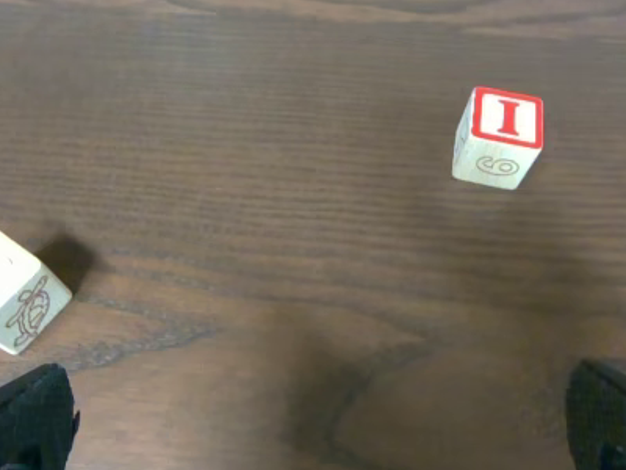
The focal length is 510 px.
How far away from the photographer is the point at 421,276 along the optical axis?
209mm

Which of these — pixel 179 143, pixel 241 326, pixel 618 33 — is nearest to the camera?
pixel 241 326

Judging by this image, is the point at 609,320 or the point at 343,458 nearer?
the point at 343,458

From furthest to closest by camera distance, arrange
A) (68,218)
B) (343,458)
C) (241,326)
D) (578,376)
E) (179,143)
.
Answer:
(179,143)
(68,218)
(241,326)
(343,458)
(578,376)

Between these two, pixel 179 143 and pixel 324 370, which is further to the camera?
pixel 179 143

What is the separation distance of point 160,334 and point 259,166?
0.282 feet

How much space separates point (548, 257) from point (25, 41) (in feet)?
0.933

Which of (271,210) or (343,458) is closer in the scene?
(343,458)

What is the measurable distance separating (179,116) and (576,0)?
24.4 centimetres

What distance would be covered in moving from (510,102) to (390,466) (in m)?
0.153

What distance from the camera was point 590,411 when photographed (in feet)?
0.291

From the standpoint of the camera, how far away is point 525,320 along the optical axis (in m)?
0.201

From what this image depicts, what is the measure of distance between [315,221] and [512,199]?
0.090m

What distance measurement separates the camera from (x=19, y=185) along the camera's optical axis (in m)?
0.224

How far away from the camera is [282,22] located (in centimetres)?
28.2

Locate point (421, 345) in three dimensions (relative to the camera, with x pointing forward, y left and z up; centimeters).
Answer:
(19.5, -4.1, -4.2)

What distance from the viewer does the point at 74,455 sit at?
173 mm

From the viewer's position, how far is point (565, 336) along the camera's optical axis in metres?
0.198

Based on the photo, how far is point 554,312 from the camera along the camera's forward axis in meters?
0.203

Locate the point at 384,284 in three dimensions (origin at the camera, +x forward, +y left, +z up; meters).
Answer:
(0.207, -0.029, -0.020)

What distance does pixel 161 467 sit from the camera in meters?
0.172

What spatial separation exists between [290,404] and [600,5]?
0.290m

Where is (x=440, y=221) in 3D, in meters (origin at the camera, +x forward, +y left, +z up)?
(0.222, -0.055, 0.006)
